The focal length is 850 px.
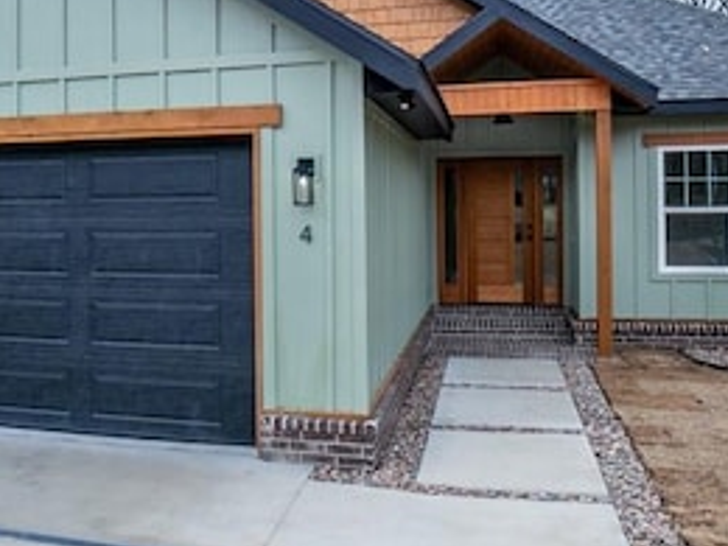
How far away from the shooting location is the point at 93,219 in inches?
246

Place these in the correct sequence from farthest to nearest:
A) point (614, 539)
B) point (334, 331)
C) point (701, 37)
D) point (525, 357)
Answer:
1. point (701, 37)
2. point (525, 357)
3. point (334, 331)
4. point (614, 539)

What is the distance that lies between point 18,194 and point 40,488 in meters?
2.33

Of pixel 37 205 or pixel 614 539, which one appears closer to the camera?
pixel 614 539

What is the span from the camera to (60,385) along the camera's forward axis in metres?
6.46

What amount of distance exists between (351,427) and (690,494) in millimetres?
2110

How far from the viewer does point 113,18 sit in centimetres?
586

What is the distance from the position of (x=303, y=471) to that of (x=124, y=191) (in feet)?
7.83

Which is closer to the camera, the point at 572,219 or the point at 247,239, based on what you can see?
the point at 247,239

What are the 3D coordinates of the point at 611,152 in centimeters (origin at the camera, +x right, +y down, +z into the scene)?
(299, -150, 1045)

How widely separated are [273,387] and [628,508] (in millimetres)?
2331

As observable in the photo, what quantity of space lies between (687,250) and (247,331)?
7074mm

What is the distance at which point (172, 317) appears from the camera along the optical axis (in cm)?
613

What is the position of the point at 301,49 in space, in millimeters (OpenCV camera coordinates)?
(-437, -1528, 5609)

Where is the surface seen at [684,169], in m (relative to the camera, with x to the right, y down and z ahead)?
(4.02, -1.35, 10.93)

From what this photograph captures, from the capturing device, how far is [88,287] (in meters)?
6.28

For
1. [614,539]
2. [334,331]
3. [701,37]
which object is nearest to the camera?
[614,539]

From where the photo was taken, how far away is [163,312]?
20.2 ft

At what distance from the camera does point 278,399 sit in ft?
19.3

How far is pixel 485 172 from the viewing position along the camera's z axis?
12464 mm

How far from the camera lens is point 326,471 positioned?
5.73m

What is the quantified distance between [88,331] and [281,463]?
1.79m

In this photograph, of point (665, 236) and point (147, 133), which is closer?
point (147, 133)
